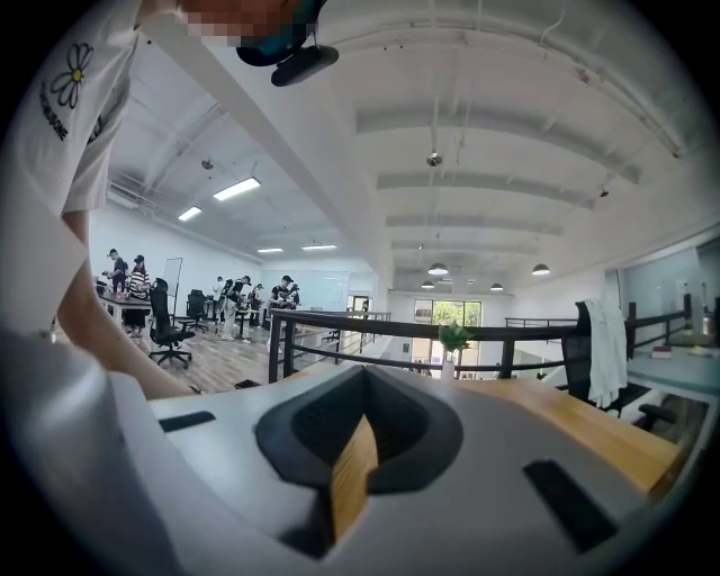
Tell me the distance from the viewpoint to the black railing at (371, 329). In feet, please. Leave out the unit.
3.1

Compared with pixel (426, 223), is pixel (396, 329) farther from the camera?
No.

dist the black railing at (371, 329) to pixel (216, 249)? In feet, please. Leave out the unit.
22.4

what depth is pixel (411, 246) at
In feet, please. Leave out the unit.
18.7

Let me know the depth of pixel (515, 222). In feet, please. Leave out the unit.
11.9

